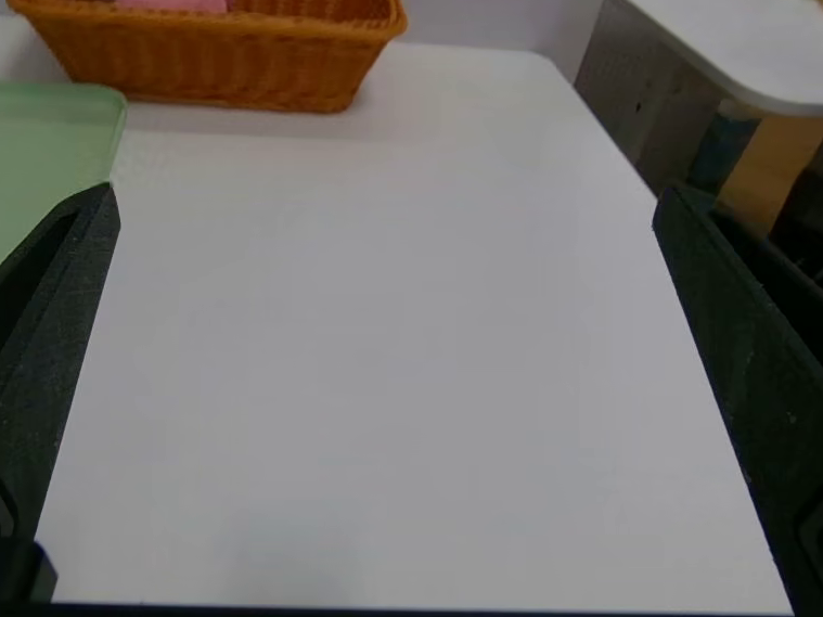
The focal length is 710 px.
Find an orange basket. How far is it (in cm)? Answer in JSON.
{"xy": [281, 55], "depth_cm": 52.4}
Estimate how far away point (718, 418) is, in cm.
36.0
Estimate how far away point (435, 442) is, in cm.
33.1
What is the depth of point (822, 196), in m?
1.560
